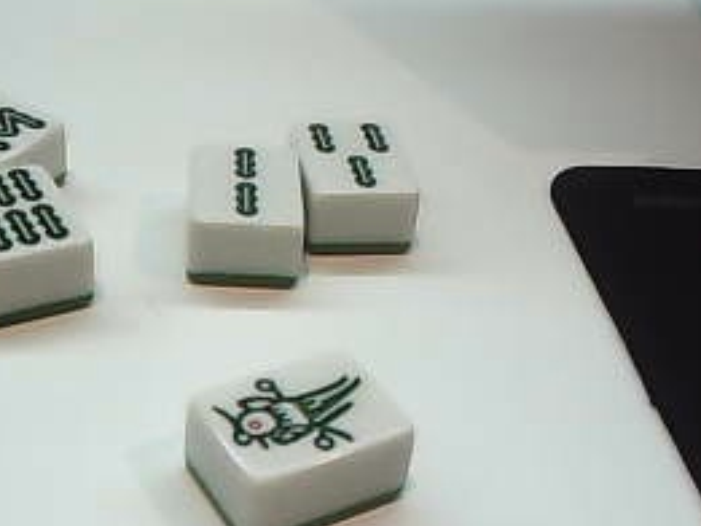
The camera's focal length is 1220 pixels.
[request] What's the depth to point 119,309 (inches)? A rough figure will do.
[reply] 13 inches
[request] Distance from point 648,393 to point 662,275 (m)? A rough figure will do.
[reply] 0.06 metres
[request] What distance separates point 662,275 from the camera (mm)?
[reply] 372 millimetres
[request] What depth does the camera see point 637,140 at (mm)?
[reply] 446 millimetres
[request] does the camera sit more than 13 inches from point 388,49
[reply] yes
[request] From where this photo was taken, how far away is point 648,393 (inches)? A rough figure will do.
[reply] 13 inches
